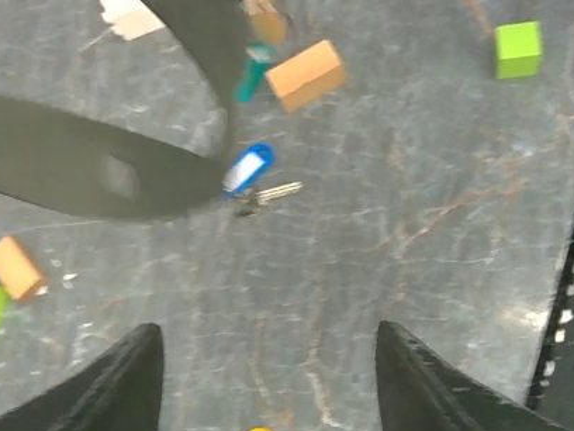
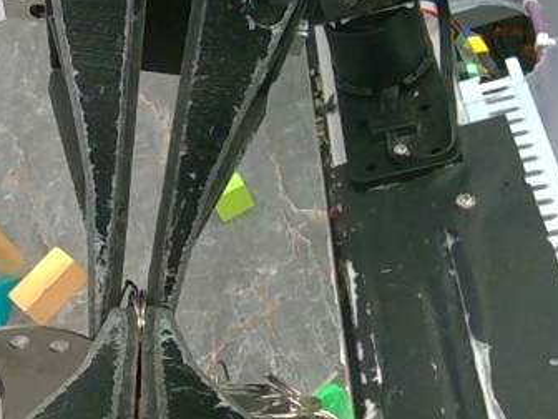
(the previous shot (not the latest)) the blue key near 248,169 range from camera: 44.8 centimeters
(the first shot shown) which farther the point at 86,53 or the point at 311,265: the point at 86,53
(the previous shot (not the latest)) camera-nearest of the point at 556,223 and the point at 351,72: the point at 556,223
